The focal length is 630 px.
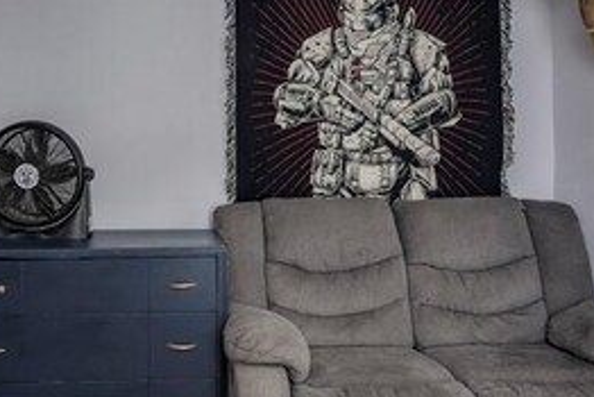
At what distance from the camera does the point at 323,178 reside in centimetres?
288

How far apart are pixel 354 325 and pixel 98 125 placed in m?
1.38

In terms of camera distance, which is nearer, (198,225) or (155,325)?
(155,325)

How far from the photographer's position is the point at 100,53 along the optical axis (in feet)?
8.82

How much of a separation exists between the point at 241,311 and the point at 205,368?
27 centimetres

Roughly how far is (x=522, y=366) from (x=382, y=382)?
0.55m

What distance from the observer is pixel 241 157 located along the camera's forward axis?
2811 mm

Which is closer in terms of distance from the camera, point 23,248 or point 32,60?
point 23,248

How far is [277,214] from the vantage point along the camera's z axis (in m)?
2.67

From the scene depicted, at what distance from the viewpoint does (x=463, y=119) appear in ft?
9.84

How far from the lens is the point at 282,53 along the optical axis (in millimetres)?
2819

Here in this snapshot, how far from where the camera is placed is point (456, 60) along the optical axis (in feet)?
9.79

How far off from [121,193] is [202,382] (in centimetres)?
91

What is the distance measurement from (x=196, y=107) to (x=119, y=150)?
397 millimetres

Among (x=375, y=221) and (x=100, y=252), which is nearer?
(x=100, y=252)

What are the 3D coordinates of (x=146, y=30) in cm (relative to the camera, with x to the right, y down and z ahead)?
(-68, -75, 272)

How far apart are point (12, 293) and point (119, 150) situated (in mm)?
828

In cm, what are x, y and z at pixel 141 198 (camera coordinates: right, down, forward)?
(-71, 0, 276)

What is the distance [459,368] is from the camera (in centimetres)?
237

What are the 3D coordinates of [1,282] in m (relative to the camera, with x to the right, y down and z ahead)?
(-1.08, 0.31, 2.16)

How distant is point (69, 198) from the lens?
2.45 metres
